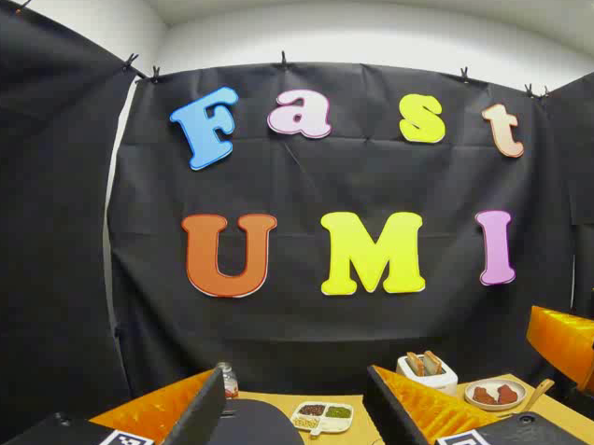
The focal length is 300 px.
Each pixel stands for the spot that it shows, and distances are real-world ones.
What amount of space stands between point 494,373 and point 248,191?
109.5 cm

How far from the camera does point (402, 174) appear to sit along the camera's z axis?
959 mm

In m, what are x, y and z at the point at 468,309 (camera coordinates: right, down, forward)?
(0.561, 0.314, 0.820)

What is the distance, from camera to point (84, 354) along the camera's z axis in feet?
2.204

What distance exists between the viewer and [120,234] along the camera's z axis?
91.5 centimetres

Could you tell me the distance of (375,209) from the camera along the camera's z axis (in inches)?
37.45

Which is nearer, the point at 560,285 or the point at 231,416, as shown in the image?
the point at 231,416

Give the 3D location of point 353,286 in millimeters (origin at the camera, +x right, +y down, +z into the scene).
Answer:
(179, 231, 911)

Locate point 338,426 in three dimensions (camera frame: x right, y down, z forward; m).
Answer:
(0.095, 0.545, 0.542)

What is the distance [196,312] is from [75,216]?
0.533 metres

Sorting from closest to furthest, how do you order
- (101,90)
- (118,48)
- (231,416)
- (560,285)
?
(231,416) → (560,285) → (101,90) → (118,48)

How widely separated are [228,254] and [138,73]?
0.969m

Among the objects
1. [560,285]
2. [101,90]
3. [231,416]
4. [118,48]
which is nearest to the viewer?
[231,416]

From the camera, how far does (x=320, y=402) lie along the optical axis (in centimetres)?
67.9

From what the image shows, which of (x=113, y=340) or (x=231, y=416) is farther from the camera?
(x=113, y=340)

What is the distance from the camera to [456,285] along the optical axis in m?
0.856

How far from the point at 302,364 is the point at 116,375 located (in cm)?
66.8

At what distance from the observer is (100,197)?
2.810ft

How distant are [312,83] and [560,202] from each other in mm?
1055

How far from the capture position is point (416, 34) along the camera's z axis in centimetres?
113.1

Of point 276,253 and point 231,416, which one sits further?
point 276,253

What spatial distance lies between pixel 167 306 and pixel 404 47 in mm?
1579

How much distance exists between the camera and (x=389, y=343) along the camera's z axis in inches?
33.60
